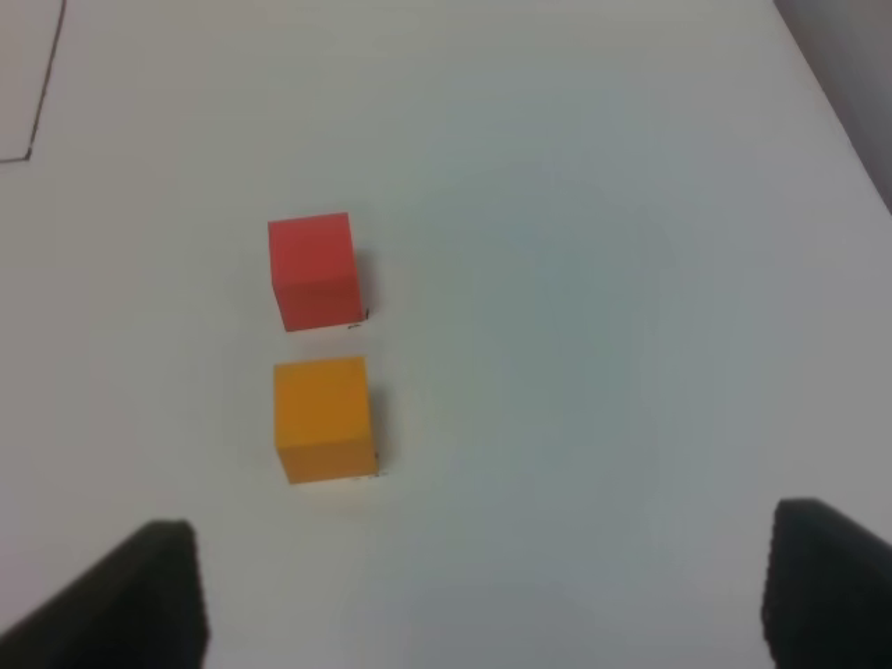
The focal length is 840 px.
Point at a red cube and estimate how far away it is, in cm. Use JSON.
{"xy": [311, 250], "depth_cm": 40.3}
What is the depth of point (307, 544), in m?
0.363
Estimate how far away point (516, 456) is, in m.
0.384
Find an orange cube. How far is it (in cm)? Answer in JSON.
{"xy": [324, 417], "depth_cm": 35.4}
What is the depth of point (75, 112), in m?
0.522
